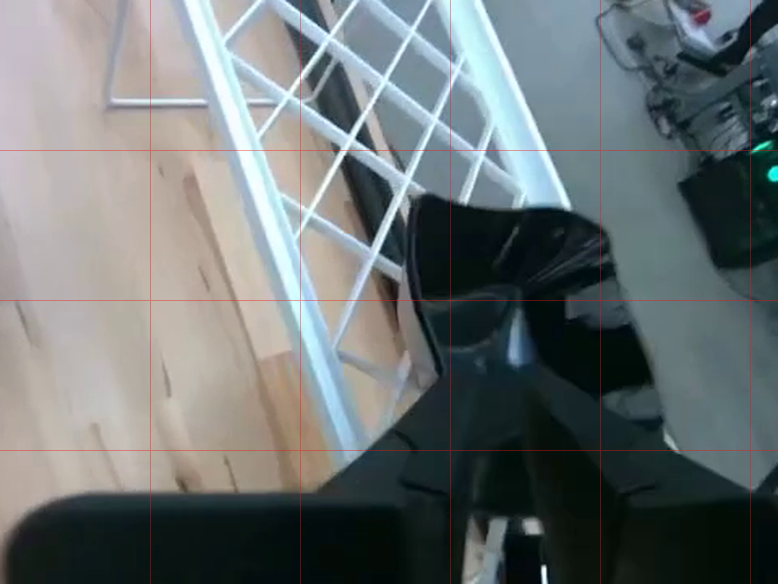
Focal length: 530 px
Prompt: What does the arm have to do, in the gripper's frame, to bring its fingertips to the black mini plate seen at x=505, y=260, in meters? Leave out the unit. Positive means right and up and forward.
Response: (0.005, 0.013, 0.045)

